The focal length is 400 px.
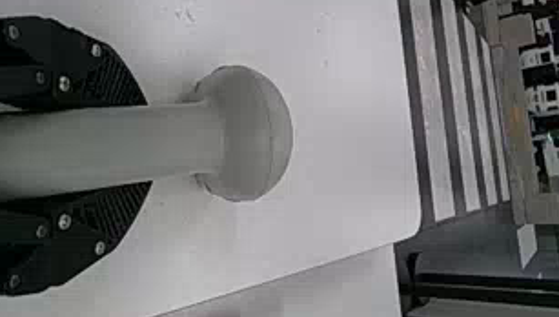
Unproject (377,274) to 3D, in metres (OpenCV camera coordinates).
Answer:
(0.121, 0.144, 0.497)

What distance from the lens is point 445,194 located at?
3.211m

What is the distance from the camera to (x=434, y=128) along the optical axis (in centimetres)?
318.5

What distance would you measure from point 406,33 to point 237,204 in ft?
9.797

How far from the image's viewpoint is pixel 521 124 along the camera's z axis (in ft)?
21.478

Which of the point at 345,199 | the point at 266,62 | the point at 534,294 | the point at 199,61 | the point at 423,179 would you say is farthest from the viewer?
the point at 423,179

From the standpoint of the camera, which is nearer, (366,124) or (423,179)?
(366,124)

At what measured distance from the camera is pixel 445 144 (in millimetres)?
3376

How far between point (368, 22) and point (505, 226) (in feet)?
17.734

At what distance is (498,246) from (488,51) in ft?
9.155

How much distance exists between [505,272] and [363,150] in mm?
5155

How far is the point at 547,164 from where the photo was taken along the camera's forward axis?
25.355ft

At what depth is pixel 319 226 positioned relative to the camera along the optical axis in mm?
330

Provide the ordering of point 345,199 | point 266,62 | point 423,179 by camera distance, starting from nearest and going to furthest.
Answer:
point 266,62 < point 345,199 < point 423,179

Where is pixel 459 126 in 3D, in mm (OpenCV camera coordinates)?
(1722, -308, 3822)

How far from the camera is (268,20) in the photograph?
310mm

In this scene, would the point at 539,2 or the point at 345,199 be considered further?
the point at 539,2

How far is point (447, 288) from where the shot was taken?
2.025 meters

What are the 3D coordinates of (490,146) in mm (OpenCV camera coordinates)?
(2576, -147, 4885)

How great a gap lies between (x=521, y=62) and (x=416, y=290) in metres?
7.426

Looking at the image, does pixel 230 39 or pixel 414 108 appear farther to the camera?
pixel 414 108

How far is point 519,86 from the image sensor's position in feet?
22.512

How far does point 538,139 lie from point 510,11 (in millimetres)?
2903
